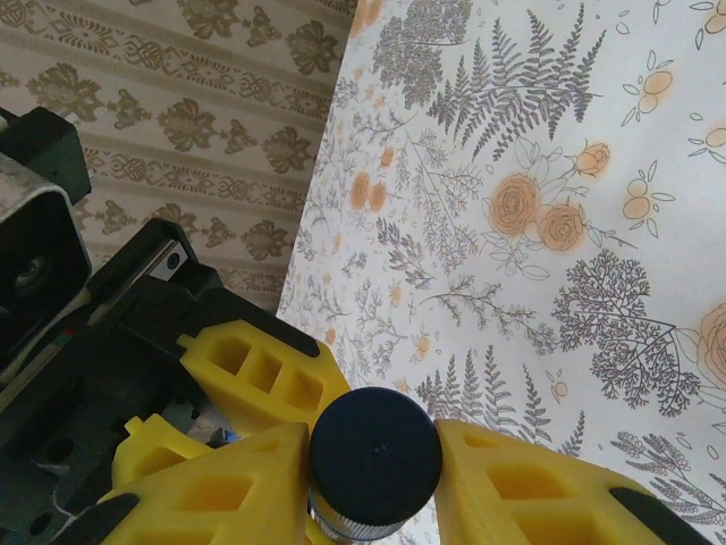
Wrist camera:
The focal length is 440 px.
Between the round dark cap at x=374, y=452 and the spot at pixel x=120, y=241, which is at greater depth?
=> spot at pixel x=120, y=241
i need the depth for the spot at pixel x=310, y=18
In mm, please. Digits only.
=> 583
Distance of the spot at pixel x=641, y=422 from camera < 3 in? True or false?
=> False
